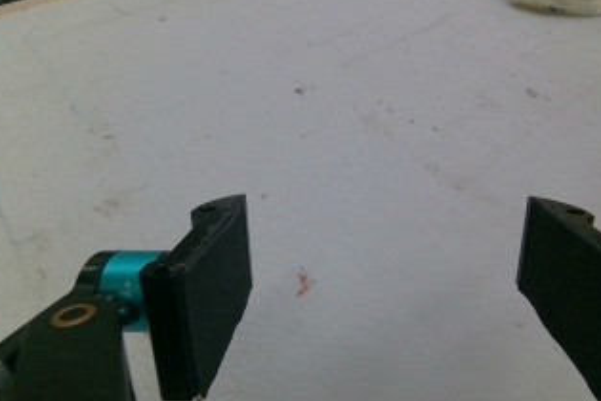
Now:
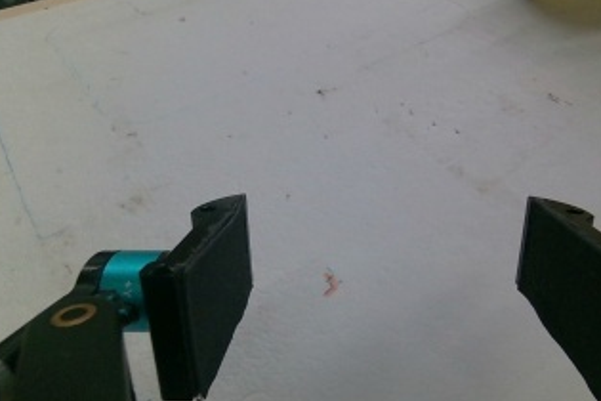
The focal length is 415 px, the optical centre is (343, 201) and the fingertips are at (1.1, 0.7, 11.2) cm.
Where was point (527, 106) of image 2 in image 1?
[505, 101]
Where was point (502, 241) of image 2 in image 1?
[477, 239]
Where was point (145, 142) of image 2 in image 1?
[122, 144]
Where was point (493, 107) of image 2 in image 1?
[471, 104]
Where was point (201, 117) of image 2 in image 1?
[179, 118]
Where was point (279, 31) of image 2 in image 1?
[259, 29]
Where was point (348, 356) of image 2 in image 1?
[319, 356]
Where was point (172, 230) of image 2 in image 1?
[148, 233]
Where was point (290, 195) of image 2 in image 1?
[266, 196]
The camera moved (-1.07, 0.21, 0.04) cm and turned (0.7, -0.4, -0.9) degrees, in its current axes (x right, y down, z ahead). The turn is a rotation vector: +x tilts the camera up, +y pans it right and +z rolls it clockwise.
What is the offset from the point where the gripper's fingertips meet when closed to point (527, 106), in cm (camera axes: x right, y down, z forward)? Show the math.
In image 1: (505, 101)
Lens distortion: small
Without the rotation = (505, 101) rotated by (-0.7, 0.4, 0.9) degrees = (509, 109)
Parallax in x = 509 - 527 = -18 px
Pixels from centre = 509 - 343 = 166 px
Depth = (focal length * move right - pixels from centre * move ahead) / parallax = (415 * (-1.07) - 166 * 0.04) / (-18) = (-444.05 - 6.64) / (-18) = -450.69 / (-18) = 25.0 cm
Right of the camera = (x - centre x) * depth / focal length = (527 - 343) * 25.0 / 415 = 11.1 cm
Down from the camera = (y - centre y) * depth / focal length = (106 - 201) * 25.0 / 415 = -5.7 cm
Offset = (right, down, depth) - fingertips = (11.1, -5.7, 25.0) - (1.1, 0.7, 11.2) = (10.0, -6.4, 13.8) cm
Between the fingers? no
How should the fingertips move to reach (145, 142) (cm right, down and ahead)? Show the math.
In image 1: (122, 144)
Lens distortion: small, but the shift is too small to rely on once the turn is undone
Depth ~ 23.3 cm
Right of the camera = (x - centre x) * depth / focal length = (145 - 343) * 23.3 / 415 = -11.1 cm
Down from the camera = (y - centre y) * depth / focal length = (142 - 201) * 23.3 / 415 = -3.3 cm
Offset = (right, down, depth) - fingertips = (-11.1, -3.3, 23.3) - (1.1, 0.7, 11.2) = (-12.2, -4.0, 12.1) cm
Between the fingers? no
